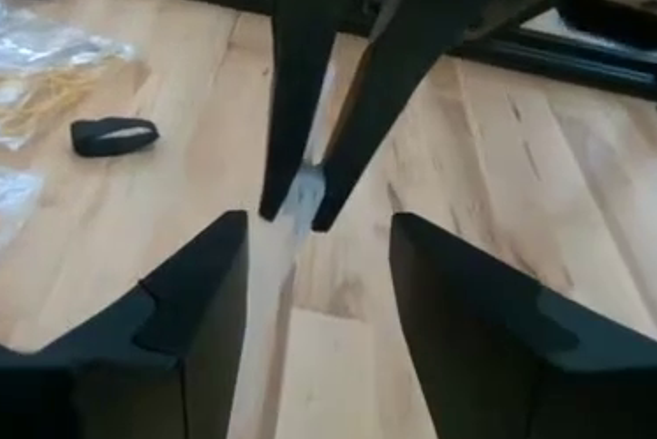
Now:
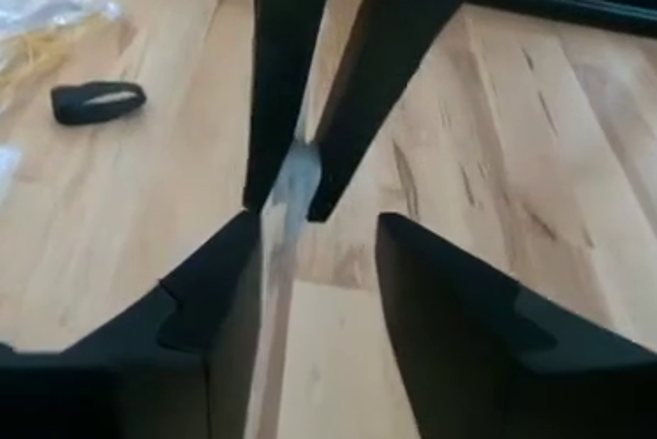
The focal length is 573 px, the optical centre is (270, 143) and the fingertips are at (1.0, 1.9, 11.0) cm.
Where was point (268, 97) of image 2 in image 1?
[284, 124]
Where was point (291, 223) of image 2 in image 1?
[297, 234]
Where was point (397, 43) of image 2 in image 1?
[385, 83]
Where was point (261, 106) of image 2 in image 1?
[277, 131]
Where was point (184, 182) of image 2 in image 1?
[192, 212]
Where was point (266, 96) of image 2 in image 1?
[282, 122]
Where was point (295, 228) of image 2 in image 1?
[300, 239]
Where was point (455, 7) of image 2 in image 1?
[432, 57]
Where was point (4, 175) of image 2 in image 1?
[27, 199]
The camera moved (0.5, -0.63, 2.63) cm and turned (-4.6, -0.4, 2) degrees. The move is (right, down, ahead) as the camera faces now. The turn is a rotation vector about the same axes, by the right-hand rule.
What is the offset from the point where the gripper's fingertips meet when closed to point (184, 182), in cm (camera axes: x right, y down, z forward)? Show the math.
In image 1: (192, 212)
Lens distortion: small
Corrected for the turn = (192, 212) rotated by (4.6, 0.4, -2) degrees = (198, 168)
Parallax in x = 198 - 184 = 14 px
Pixels from centre = 198 - 270 = -72 px
Depth = (focal length * move right - pixels from centre * move ahead) / parallax = (573 * 0.5 - (-72) * 2.63) / 14 = (286.5 - (-189.36)) / 14 = 475.86 / 14 = 34.0 cm
Right of the camera = (x - centre x) * depth / focal length = (184 - 270) * 34.0 / 573 = -5.1 cm
Down from the camera = (y - centre y) * depth / focal length = (182 - 143) * 34.0 / 573 = 2.3 cm
From the fingertips = (right, down, depth) - fingertips = (-5.1, 2.3, 34.0) - (1.0, 1.9, 11.0) = (-6.1, 0.4, 23.0) cm
Between the fingers? no
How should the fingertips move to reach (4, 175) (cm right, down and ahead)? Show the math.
In image 1: (27, 199)
Lens distortion: small
Corrected for the turn = (27, 199) rotated by (4.6, 0.4, -2) degrees = (34, 161)
Parallax in x = 34 - 4 = 30 px
Pixels from centre = 34 - 270 = -236 px
Depth = (focal length * move right - pixels from centre * move ahead) / parallax = (573 * 0.5 - (-236) * 2.63) / 30 = (286.5 - (-620.68)) / 30 = 907.18 / 30 = 30.2 cm
Right of the camera = (x - centre x) * depth / focal length = (4 - 270) * 30.2 / 573 = -14.0 cm
Down from the camera = (y - centre y) * depth / focal length = (175 - 143) * 30.2 / 573 = 1.7 cm
From the fingertips = (right, down, depth) - fingertips = (-14.0, 1.7, 30.2) - (1.0, 1.9, 11.0) = (-15.0, -0.2, 19.2) cm
Between the fingers? no
